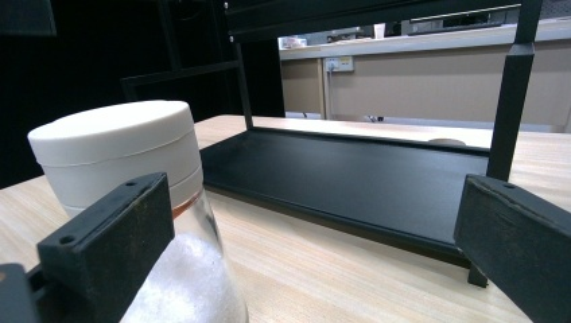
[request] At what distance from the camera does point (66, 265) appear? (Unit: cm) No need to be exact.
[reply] 4 centimeters.
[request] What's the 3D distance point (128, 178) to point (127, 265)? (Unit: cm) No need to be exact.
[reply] 2 centimeters.
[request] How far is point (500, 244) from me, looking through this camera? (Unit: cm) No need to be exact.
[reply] 6 centimeters.
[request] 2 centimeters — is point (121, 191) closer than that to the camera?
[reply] No.
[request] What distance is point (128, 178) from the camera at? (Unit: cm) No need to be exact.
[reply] 6 centimeters.
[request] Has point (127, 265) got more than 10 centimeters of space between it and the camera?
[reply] No.
